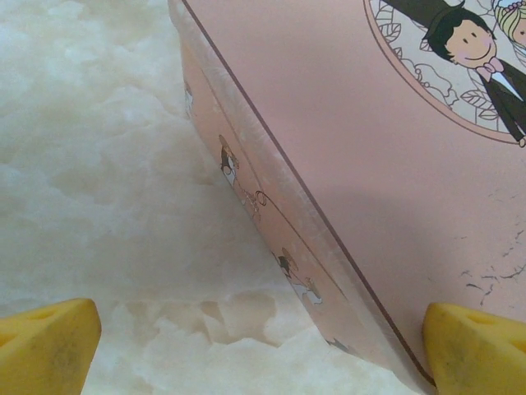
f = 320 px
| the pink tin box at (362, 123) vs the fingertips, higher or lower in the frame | higher |
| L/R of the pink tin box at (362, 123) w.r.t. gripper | right |
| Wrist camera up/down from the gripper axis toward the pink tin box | up |
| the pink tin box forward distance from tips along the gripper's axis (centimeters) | 3.7 |
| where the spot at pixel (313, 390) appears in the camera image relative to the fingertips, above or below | below |
